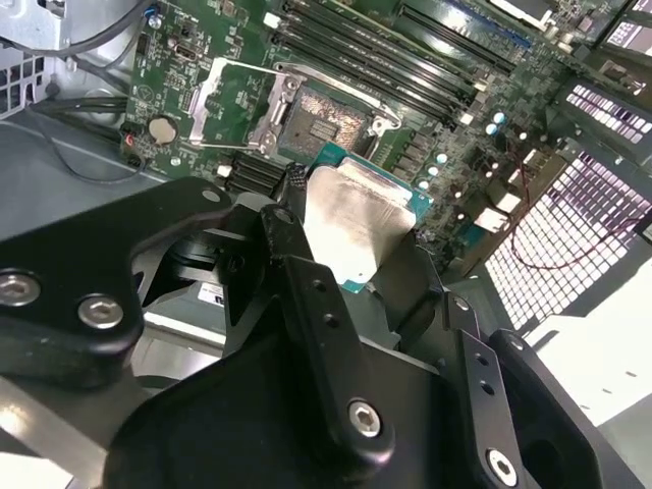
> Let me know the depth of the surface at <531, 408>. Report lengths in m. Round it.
0.10 m
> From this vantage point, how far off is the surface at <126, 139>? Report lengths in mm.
297 mm
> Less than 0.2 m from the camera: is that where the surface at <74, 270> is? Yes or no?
yes
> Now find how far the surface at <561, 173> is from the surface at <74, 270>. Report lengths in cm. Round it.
31 cm
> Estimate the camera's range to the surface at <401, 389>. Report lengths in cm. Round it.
8 cm
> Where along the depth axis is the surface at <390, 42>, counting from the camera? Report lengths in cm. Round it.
27 cm
